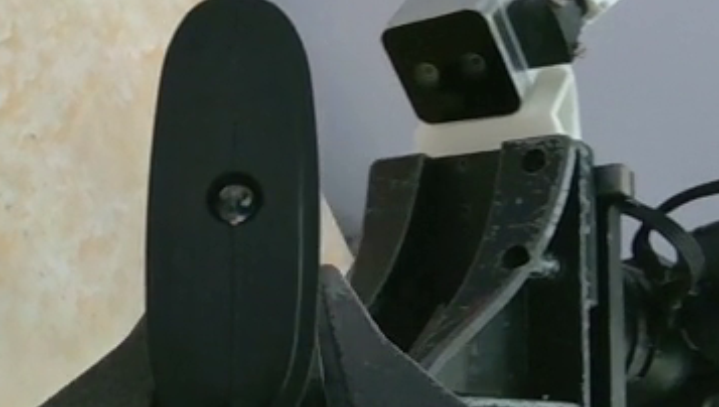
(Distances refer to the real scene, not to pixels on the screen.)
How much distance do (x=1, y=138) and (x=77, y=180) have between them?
6.0 centimetres

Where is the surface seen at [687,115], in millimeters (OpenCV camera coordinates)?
(269, -74, 756)

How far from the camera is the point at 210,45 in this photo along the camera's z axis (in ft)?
0.27

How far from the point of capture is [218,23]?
0.272 feet

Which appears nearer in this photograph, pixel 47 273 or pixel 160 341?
pixel 160 341

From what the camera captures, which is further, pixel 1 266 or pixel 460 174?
pixel 1 266

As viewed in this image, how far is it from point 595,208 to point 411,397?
181mm

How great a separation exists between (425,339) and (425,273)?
0.05m

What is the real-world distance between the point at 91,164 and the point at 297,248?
0.47 m

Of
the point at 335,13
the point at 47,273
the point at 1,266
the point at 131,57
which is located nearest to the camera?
the point at 1,266

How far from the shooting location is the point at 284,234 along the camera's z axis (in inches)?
3.23

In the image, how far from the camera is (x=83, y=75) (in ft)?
1.78

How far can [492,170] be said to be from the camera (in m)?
0.28

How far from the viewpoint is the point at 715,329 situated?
310 mm

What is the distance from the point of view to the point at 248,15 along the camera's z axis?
3.30 inches

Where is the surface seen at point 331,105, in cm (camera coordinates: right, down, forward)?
(-3.0, -9.3, 83.1)

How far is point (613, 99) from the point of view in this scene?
30.12 inches

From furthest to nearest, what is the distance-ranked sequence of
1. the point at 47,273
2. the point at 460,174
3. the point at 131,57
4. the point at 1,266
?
1. the point at 131,57
2. the point at 47,273
3. the point at 1,266
4. the point at 460,174

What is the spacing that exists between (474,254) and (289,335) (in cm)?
19.4

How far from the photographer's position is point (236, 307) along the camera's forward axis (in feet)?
0.27

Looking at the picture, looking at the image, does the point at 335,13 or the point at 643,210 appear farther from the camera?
the point at 335,13

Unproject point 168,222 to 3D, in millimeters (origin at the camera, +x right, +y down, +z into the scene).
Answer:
(-18, 2, 81)
